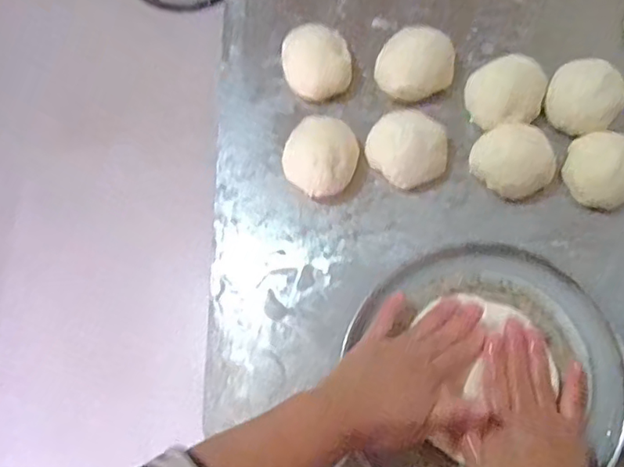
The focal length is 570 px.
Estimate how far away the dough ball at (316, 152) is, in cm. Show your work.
Edge pixels: (321, 115), (321, 199)
Actual span ≈ 7.7 cm
Span in pixels = 199 − 115 = 84 px
Depth = focal length × actual span / span in pixels = 570 × 7.7 / 84 = 52.2 cm
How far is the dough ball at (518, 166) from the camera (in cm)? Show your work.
Edge pixels: (468, 161), (557, 161)
Actual span ≈ 8.3 cm
Span in pixels = 557 − 468 = 89 px
Depth = focal length × actual span / span in pixels = 570 × 8.3 / 89 = 53.2 cm
